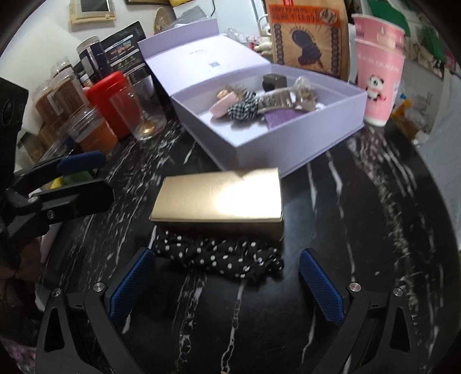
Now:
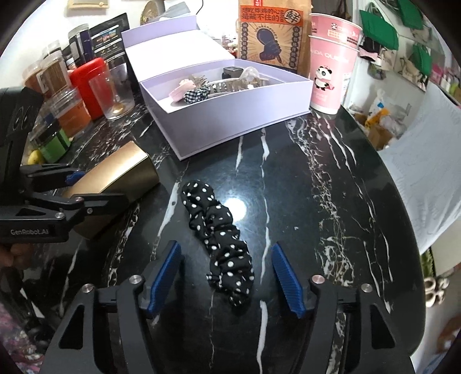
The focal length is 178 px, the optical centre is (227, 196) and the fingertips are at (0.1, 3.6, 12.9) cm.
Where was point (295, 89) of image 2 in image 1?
[354, 105]
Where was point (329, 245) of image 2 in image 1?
[402, 285]
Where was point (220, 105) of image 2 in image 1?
[288, 132]
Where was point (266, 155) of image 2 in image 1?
[340, 188]
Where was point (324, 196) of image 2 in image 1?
[397, 232]
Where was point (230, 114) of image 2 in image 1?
[298, 140]
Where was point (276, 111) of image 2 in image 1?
[338, 131]
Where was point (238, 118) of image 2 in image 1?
[305, 144]
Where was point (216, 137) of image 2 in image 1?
[284, 167]
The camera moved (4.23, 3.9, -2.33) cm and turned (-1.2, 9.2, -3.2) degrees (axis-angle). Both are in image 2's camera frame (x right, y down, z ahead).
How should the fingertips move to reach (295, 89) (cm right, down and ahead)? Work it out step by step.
In image 1: (354, 105)
Lens distortion: too large to triangulate
Depth by eye: about 19.9 cm
Right of the camera: about 9.3 cm
Down from the camera: about -14.7 cm
Offset = (right, down, depth) - fingertips = (9.3, -14.7, 19.9) - (0.1, 3.6, 12.9) = (9.2, -18.3, 7.0) cm
Between the fingers? no
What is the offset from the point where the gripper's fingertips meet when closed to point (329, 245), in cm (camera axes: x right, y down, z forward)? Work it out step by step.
In image 1: (402, 285)
Lens distortion: too large to triangulate
Depth by eye: about 12.1 cm
Right of the camera: about 8.1 cm
Down from the camera: about 3.9 cm
Offset = (right, down, depth) - fingertips = (8.1, 3.9, 12.1) - (0.1, 3.6, 12.9) = (8.0, 0.3, -0.8) cm
Between the fingers? no
